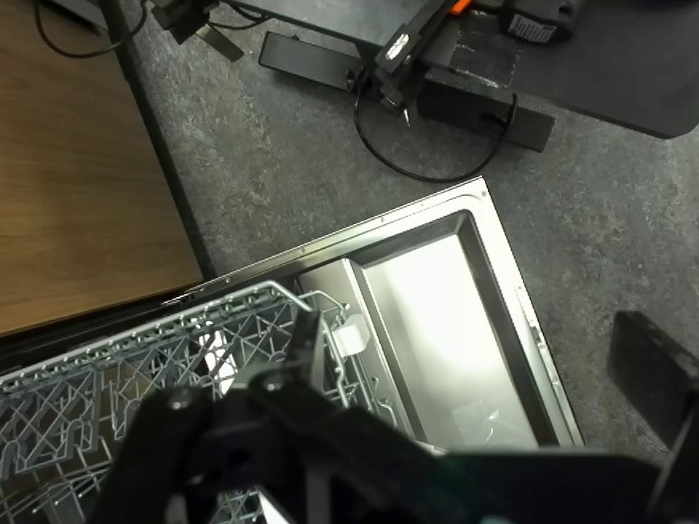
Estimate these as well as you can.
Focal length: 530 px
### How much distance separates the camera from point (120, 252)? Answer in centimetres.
I'd estimate 91.4 centimetres.

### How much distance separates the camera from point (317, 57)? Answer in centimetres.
I'd estimate 115.8 centimetres.

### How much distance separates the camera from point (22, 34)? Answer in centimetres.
I'd estimate 88.7 centimetres.

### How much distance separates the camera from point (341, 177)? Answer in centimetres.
I'd estimate 121.1 centimetres.

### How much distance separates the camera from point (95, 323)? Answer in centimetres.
I'd estimate 81.8 centimetres.

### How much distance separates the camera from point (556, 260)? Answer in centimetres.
I'd estimate 113.8 centimetres.

